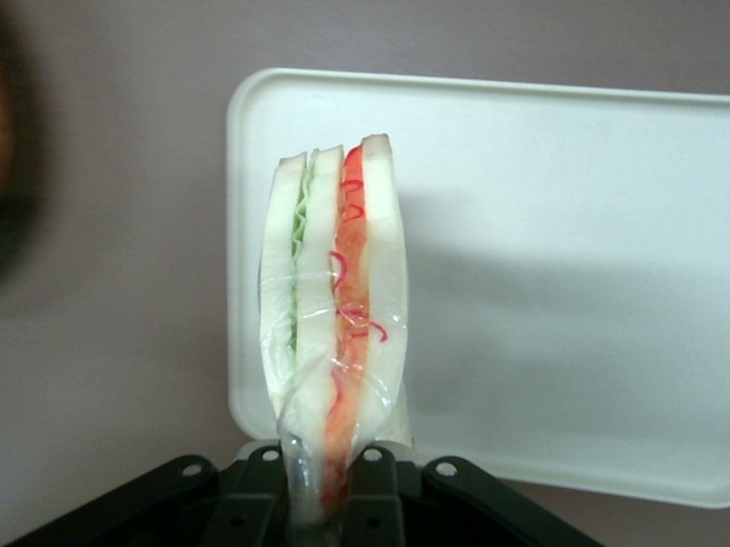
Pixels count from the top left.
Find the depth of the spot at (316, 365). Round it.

13 centimeters.

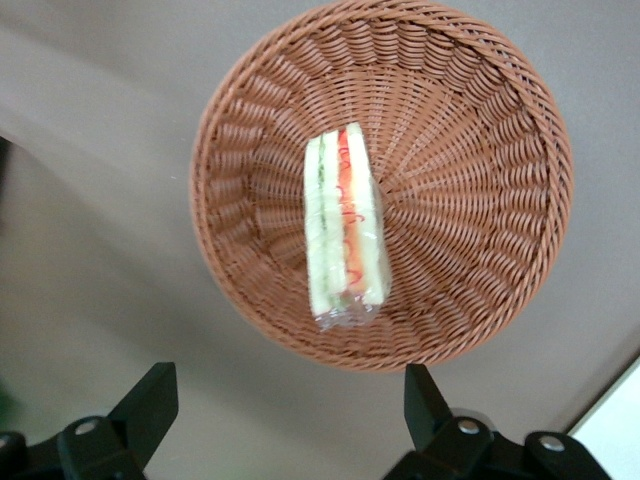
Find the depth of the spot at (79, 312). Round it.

44 centimeters.

